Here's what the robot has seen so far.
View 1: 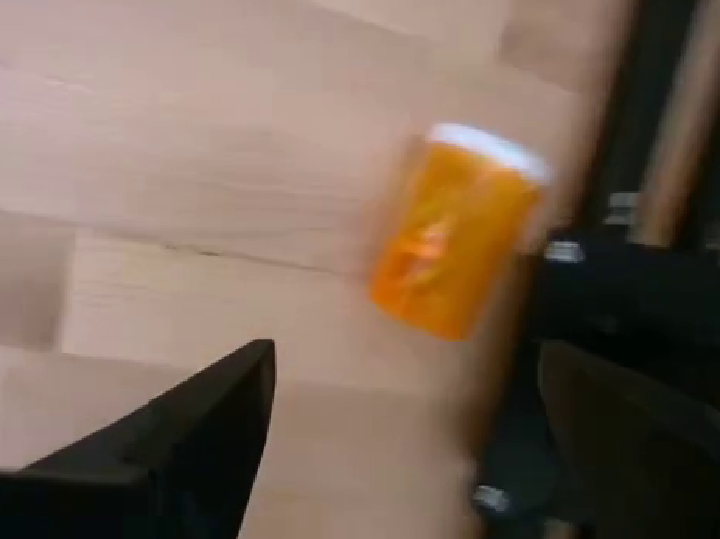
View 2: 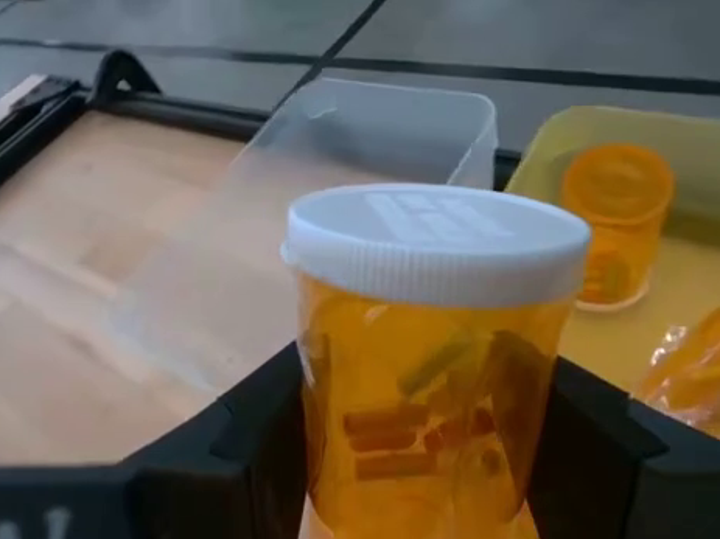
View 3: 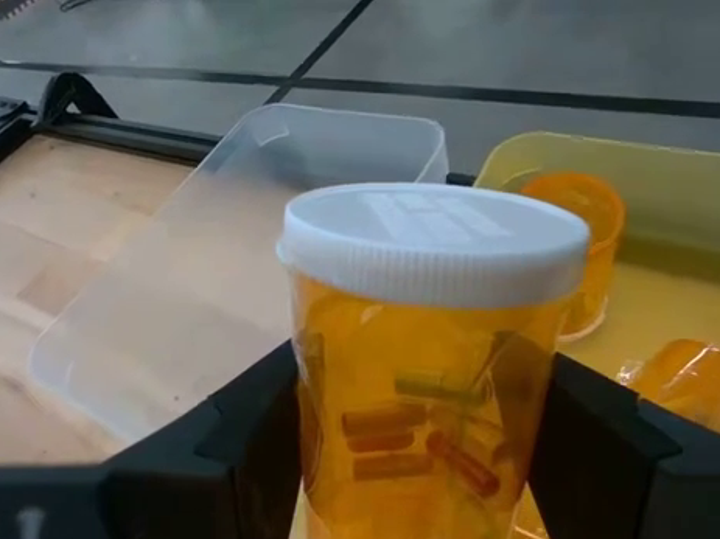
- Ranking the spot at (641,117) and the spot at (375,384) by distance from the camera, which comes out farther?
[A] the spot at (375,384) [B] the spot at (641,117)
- B
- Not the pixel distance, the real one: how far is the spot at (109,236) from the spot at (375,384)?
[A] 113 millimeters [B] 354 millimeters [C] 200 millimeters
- B
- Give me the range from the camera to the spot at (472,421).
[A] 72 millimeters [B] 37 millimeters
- A
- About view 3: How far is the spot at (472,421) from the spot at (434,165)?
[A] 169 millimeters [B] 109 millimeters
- A
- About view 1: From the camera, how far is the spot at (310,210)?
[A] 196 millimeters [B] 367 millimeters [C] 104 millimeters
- A
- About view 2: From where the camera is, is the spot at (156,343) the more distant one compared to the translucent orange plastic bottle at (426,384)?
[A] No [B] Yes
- B
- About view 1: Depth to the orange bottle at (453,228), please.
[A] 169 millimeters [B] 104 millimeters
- A
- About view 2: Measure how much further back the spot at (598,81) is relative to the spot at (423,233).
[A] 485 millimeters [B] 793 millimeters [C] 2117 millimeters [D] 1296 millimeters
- D
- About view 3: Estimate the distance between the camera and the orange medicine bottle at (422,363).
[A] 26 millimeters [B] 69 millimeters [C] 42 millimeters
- B
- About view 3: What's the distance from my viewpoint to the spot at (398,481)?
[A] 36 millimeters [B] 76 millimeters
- B
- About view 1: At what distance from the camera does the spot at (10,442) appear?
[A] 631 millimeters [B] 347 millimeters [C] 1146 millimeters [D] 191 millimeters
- D
